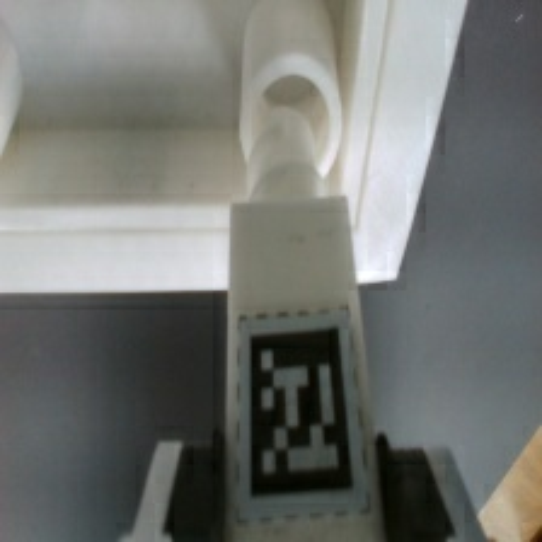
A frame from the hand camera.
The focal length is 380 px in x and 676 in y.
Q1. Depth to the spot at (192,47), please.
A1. 13.9 centimetres

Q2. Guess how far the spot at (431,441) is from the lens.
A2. 29.6 centimetres

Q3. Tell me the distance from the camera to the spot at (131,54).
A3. 14.0 centimetres

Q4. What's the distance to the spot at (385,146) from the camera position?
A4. 12.7 centimetres

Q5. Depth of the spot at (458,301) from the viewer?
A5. 21.6 centimetres

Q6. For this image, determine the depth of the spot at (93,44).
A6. 13.8 centimetres

